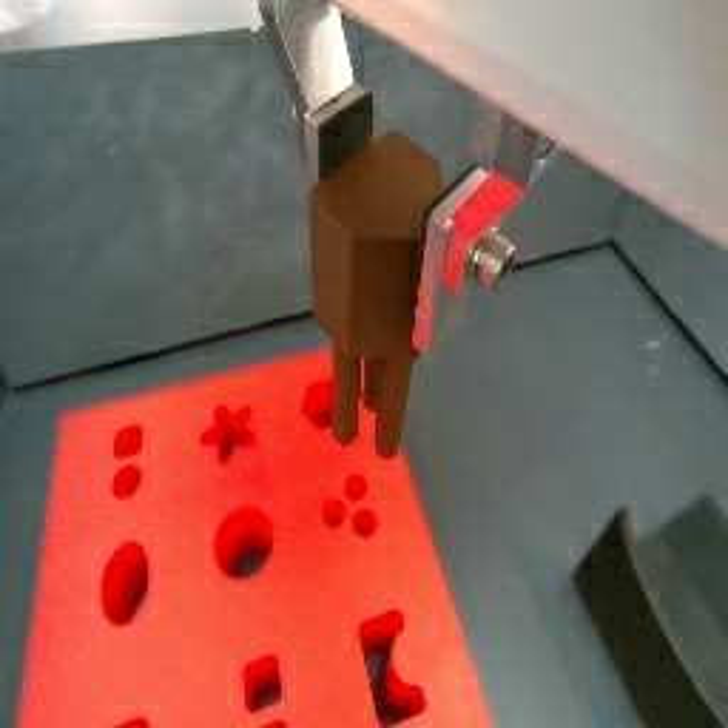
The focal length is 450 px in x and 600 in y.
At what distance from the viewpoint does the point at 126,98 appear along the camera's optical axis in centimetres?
38.8

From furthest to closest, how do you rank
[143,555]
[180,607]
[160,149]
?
[160,149] → [143,555] → [180,607]

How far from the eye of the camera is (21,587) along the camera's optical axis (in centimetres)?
30.1

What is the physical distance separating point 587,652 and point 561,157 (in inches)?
14.40

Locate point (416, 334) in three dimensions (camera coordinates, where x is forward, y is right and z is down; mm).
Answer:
(128, 18, -7)

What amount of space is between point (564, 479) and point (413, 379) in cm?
14.0

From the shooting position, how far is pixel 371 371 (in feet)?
0.637

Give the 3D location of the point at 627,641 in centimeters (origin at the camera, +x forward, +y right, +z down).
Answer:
(27.3, 16.8, 12.7)

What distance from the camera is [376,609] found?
0.832 feet

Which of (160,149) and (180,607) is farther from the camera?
(160,149)

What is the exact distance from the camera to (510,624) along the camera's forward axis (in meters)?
0.300

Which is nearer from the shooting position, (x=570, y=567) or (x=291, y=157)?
(x=570, y=567)

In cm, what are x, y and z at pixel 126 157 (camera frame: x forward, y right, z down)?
(39.1, -20.3, -13.9)

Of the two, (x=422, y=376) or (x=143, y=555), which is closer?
(x=143, y=555)

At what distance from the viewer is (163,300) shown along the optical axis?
0.408 m

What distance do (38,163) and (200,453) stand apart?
251 millimetres

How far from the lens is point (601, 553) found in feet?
0.931

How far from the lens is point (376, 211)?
0.128 m

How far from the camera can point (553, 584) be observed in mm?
315

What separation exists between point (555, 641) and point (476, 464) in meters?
0.110

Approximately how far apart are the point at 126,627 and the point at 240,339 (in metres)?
0.223

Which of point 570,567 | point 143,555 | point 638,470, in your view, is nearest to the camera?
point 143,555

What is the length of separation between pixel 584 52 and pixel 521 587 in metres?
0.305
